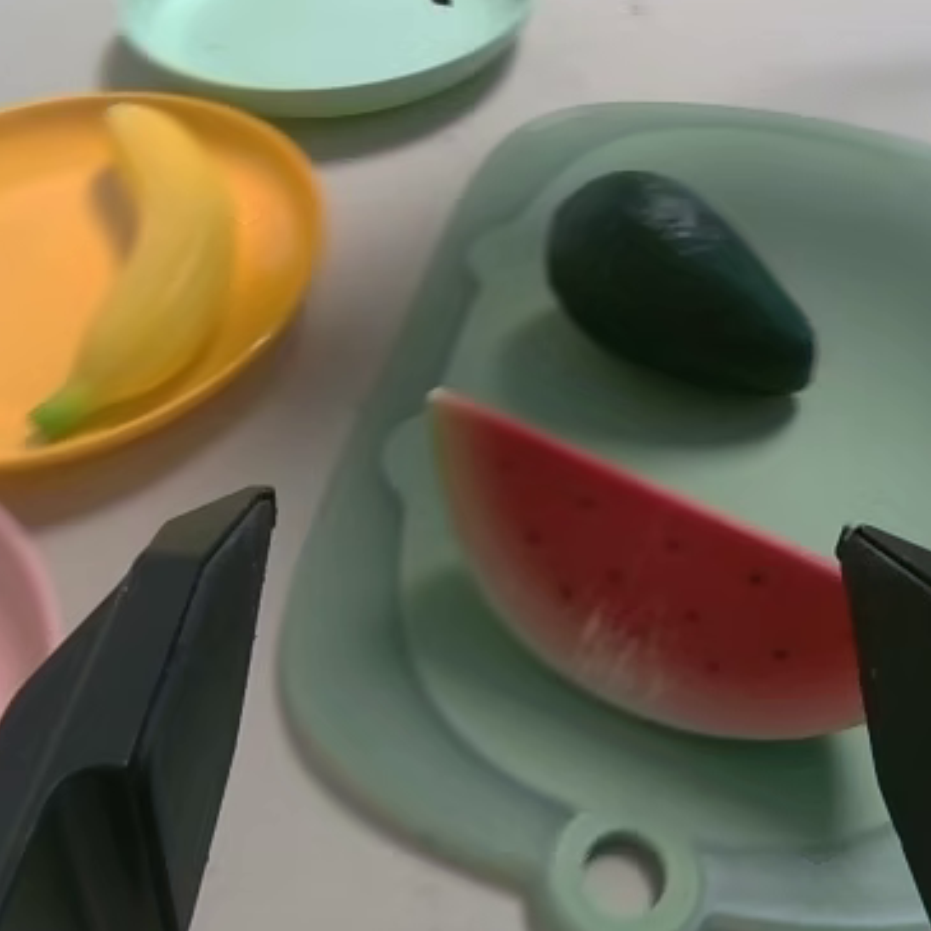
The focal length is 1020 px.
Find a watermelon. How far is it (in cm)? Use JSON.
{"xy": [664, 605], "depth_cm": 22.7}
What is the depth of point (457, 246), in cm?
38.3
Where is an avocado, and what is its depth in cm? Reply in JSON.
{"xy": [654, 274], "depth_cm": 30.0}
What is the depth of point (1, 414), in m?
0.333
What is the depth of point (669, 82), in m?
0.452
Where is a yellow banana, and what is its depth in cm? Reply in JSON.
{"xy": [159, 312], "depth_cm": 32.6}
